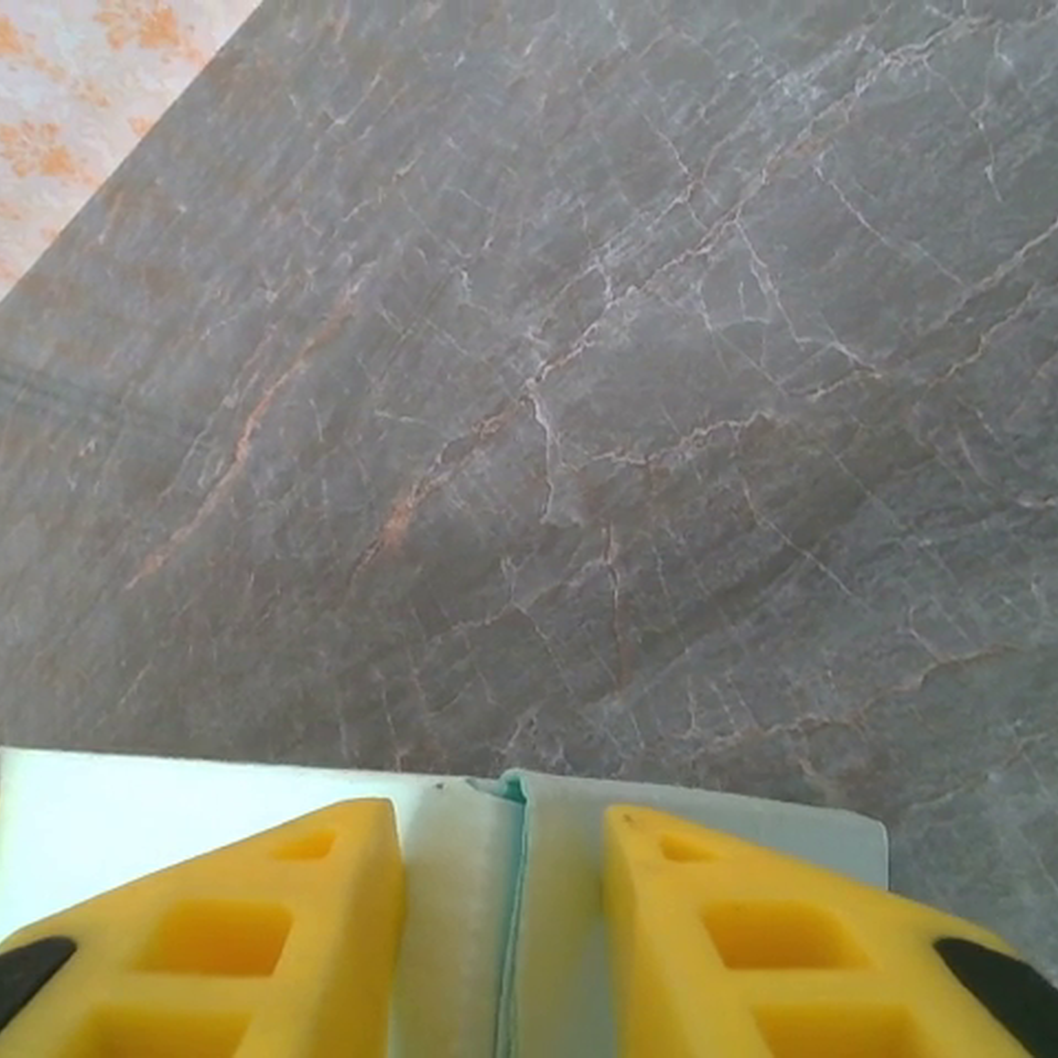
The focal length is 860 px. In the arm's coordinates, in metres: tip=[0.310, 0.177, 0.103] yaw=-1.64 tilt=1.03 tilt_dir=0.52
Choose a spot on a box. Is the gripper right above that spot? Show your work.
Box: pixel (144, 805)
Where the gripper would land: (506, 845)
Offset right in the picture: about -0.071 m
Offset up in the picture: about 0.005 m
Picture right, in the arm's axes = (cos(yaw), sin(yaw)) = (cos(-1.64), sin(-1.64)) = (-0.069, -0.998)
Picture up, in the arm's axes = (-sin(yaw), cos(yaw)) = (0.998, -0.069)
Move = offset right * picture right + offset up * picture up = -0.071 * (-0.069, -0.998) + 0.005 * (0.998, -0.069) = (0.010, 0.071) m
Goal = tip + move = (0.310, 0.177) + (0.010, 0.071) = (0.320, 0.248) m
Distance to move = sqrt(0.010^2 + 0.071^2) = 0.072 m
Lined up (within 0.02 m)? 0.072 >= 0.02, so no
